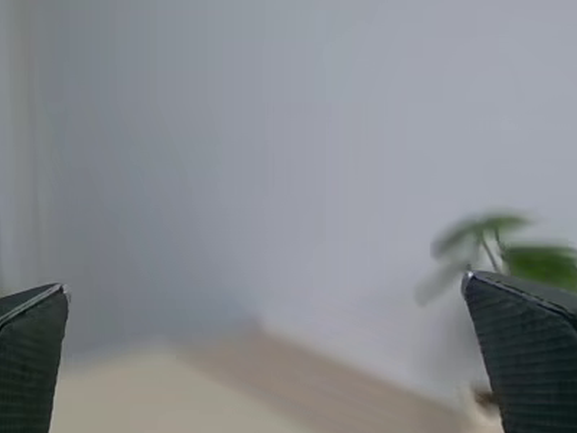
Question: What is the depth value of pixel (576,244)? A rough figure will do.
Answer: 655 mm.

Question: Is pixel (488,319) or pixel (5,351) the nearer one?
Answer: Pixel (5,351) is nearer.

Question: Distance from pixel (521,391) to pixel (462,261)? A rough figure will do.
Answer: Looks like 677 mm.

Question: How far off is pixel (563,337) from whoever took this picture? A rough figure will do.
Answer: It's 78 mm away.

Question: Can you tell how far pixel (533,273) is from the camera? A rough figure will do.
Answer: Roughly 603 mm.

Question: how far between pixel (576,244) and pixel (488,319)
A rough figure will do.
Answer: Roughly 621 mm in a straight line.

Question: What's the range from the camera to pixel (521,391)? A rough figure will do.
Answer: About 88 mm from the camera.

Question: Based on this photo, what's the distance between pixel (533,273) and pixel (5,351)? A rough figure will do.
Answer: Straight line: 606 mm.

